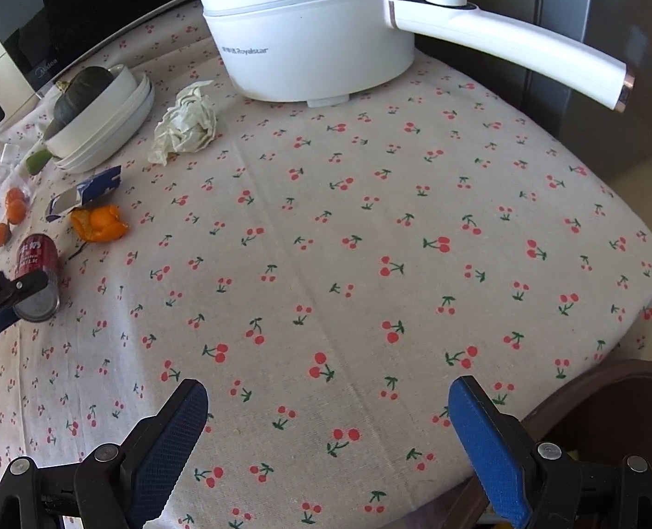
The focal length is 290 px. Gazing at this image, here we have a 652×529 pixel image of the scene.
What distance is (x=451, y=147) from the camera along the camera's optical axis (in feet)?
0.853

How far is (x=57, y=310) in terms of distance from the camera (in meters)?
0.255

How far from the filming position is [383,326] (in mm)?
185

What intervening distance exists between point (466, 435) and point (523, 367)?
0.092 m

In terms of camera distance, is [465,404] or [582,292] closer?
[465,404]

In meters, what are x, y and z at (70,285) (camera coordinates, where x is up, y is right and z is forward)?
(-0.018, -0.272, 0.268)

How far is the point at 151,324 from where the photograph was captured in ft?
0.716

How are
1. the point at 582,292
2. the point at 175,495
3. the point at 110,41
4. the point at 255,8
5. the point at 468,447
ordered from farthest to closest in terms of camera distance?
the point at 110,41 → the point at 255,8 → the point at 582,292 → the point at 175,495 → the point at 468,447

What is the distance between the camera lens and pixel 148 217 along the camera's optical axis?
0.285m

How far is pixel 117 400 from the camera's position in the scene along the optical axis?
192 mm

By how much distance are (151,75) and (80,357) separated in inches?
17.31

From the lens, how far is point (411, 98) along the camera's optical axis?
0.309 meters

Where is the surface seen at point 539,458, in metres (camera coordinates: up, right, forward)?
(-0.049, 0.055, 0.059)

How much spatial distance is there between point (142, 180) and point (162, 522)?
33.4 cm

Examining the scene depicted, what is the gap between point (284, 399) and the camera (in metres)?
0.171

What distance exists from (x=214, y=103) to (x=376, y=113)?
219mm

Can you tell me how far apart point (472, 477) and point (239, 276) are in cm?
19.5

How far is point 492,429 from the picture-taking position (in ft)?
0.245

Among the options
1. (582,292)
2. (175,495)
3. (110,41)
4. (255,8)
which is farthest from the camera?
(110,41)

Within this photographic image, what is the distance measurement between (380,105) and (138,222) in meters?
0.272

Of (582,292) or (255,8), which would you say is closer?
(582,292)

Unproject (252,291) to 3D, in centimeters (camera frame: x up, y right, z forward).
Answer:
(-1.8, -4.9, 21.5)

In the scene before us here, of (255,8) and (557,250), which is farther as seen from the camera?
(255,8)
